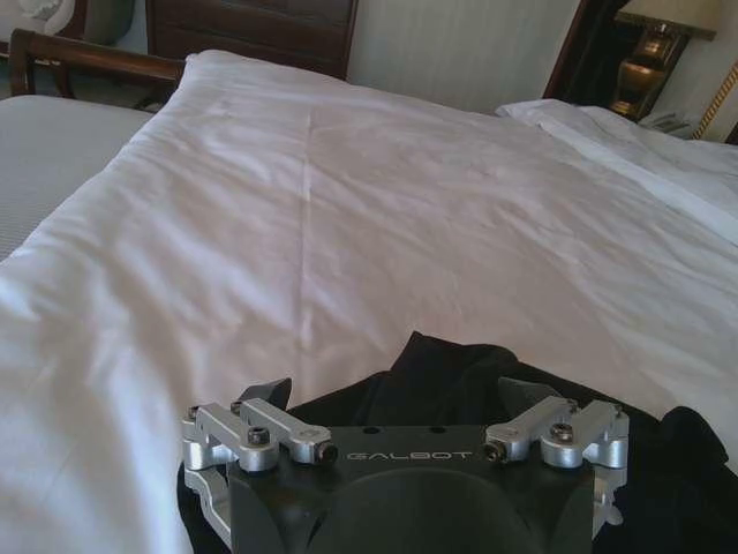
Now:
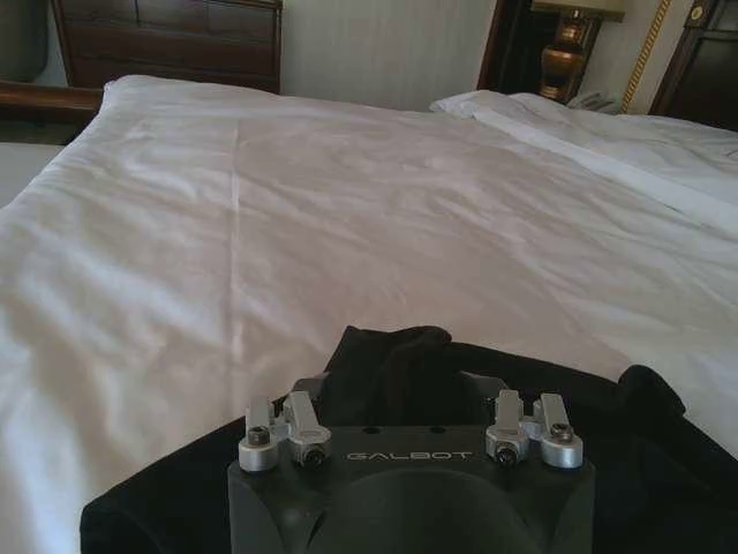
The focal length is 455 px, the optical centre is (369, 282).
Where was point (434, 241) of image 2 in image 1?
[492, 254]
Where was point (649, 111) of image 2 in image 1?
[727, 139]
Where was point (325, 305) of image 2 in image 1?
[387, 304]
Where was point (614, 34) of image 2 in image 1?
[701, 52]
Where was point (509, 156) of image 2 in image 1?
[573, 173]
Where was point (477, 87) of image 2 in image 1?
[545, 94]
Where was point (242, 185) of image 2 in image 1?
[314, 174]
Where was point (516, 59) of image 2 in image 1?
[590, 68]
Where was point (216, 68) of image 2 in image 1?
[288, 47]
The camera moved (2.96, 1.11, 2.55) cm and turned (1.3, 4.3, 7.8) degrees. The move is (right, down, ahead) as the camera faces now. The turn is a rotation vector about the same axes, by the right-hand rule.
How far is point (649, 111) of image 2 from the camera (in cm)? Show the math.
Match in image 1: (727, 139)
Lens distortion: small
Corrected for the turn = (727, 139) rotated by (-1.3, -4.3, -7.8) degrees = (652, 115)
Disparity in y = 115 - 111 = 4 px, too small to triangulate
Estimated depth ≈ 199.2 cm
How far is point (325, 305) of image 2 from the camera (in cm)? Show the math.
Match in image 1: (387, 304)
Lens distortion: small
Corrected for the turn = (387, 304) rotated by (-1.3, -4.3, -7.8) degrees = (356, 314)
Disparity in x = 356 - 325 = 31 px
Pixels from centre = 356 - 369 = -13 px
Depth = (focal length · move right - pixels from centre · move ahead) / disparity = (455 · 2.96 - (-13) · 2.55) / 31 = (1346.8 - (-33.15)) / 31 = 1379.95 / 31 = 44.5 cm
